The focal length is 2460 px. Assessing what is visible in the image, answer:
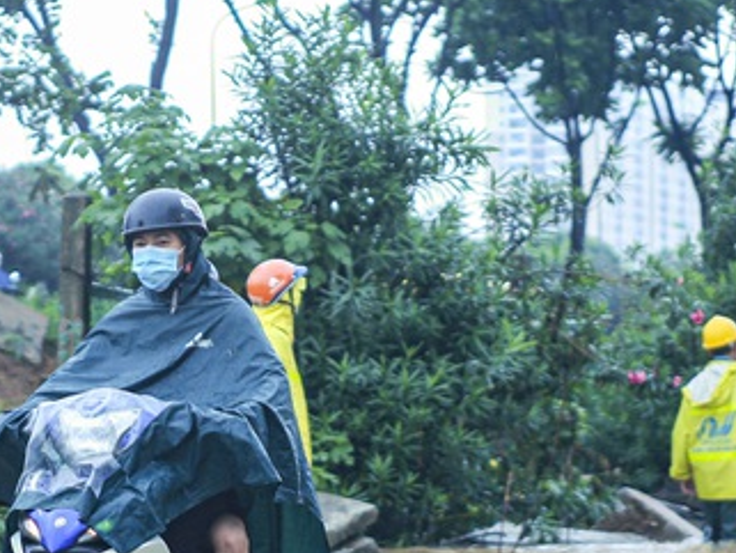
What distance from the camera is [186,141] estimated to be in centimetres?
1813

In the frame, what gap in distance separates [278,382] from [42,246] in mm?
41636

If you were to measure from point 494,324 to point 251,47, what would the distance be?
2796mm

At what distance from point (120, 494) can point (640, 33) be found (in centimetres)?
2991

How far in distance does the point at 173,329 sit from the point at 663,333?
15.5m

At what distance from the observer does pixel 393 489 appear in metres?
18.0

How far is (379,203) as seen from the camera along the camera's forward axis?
1850 centimetres

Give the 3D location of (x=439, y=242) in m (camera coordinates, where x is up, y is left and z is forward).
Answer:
(0.26, -0.54, 18.63)

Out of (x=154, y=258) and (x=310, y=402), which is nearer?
(x=154, y=258)

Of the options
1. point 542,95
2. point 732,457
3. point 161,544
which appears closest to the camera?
point 161,544

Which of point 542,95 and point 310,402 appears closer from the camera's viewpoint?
point 310,402

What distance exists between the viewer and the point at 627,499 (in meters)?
21.0

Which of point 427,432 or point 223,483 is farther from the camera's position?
point 427,432

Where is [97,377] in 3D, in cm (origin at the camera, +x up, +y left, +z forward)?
(-33, 89, 814)

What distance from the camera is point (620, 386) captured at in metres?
23.5

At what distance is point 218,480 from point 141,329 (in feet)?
2.75

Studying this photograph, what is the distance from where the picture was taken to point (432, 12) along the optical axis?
3381cm

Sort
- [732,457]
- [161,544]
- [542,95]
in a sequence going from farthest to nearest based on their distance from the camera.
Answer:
[542,95]
[732,457]
[161,544]

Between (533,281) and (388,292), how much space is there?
1494 millimetres

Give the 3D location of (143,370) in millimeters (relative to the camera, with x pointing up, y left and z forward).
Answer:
(-308, 734, 8084)

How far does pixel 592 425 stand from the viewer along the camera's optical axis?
23499 millimetres

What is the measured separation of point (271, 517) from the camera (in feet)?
26.7

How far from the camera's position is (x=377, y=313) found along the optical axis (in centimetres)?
1817
